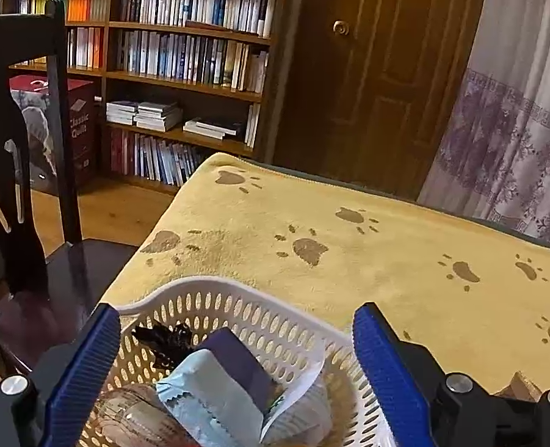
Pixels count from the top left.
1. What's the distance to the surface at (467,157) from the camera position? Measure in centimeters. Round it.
about 138 centimeters
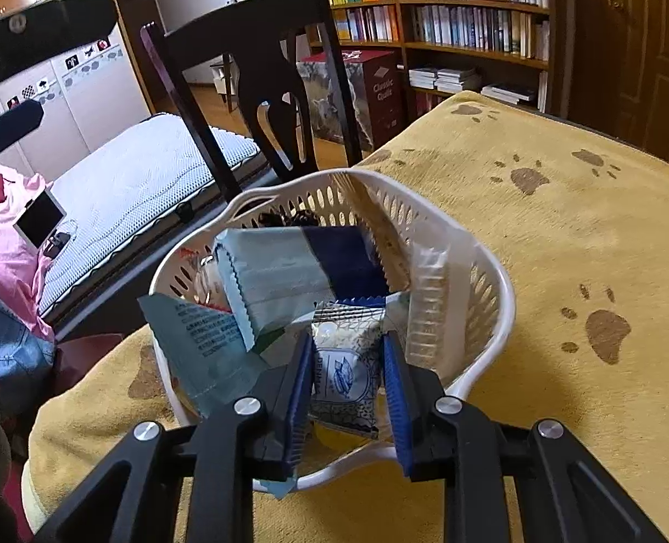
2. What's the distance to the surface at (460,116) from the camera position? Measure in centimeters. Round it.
about 37 centimeters
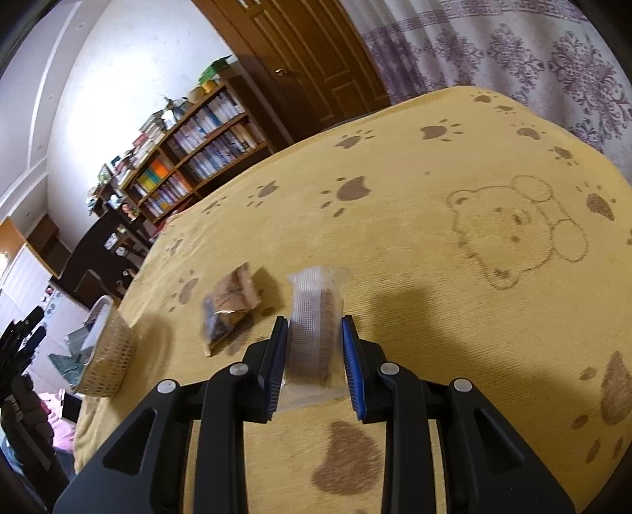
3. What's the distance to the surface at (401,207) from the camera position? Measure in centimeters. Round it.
about 20 centimeters
